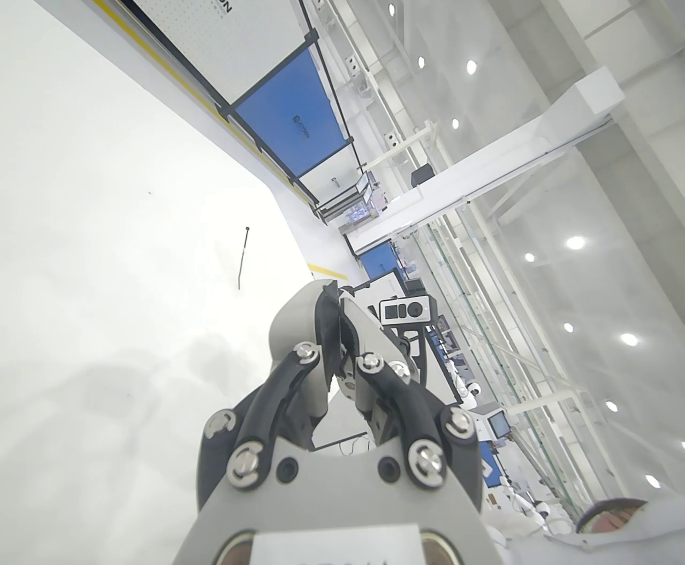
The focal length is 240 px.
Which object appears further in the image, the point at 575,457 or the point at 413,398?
the point at 575,457

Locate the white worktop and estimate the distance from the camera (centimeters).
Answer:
(80, 215), 20.1 centimeters

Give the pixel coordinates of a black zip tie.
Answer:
[246,236]

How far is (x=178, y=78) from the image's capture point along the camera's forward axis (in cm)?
139.6

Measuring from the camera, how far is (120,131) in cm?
27.4

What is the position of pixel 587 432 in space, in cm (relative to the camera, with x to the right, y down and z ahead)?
(378.7, 219.7, 356.1)

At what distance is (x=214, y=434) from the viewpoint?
69mm

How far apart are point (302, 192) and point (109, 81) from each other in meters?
2.79

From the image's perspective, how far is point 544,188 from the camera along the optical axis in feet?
9.52

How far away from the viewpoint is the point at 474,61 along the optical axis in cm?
296.0

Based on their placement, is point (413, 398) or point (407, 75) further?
point (407, 75)

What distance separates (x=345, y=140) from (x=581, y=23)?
216.7 cm

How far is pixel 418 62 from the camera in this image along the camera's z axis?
3.75 metres

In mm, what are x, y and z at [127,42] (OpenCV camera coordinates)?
(-980, -1147, 1128)

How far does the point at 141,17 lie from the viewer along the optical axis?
1.20m

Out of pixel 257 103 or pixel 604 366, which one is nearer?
pixel 257 103

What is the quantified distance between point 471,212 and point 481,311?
170.7cm

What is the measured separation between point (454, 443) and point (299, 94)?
7.541ft

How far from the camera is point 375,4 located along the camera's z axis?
3.98 meters
